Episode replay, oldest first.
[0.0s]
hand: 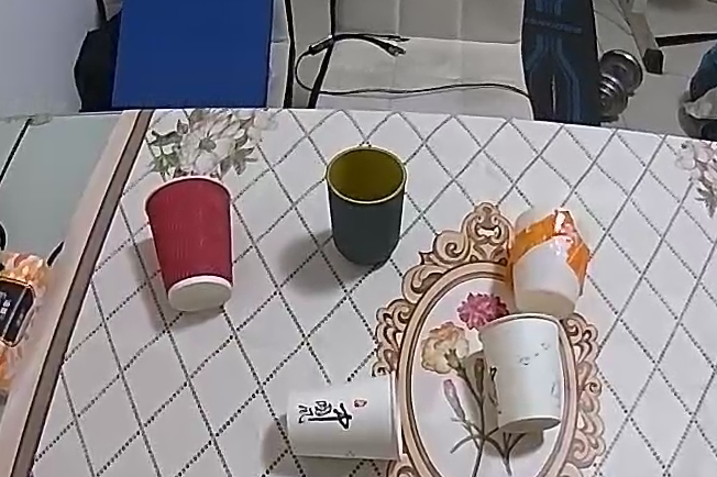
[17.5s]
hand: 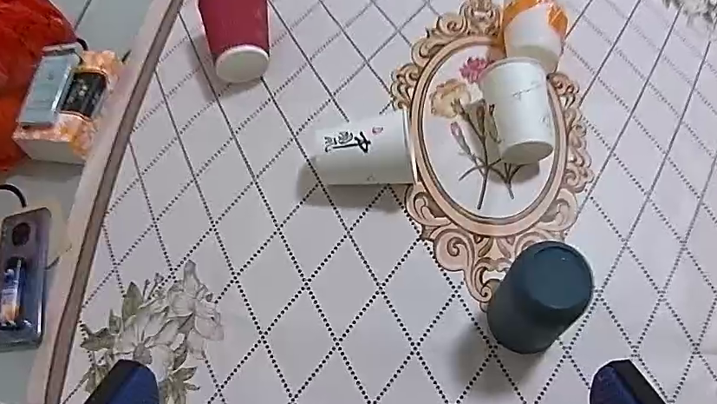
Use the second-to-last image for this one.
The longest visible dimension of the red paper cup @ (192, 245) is 13 cm.
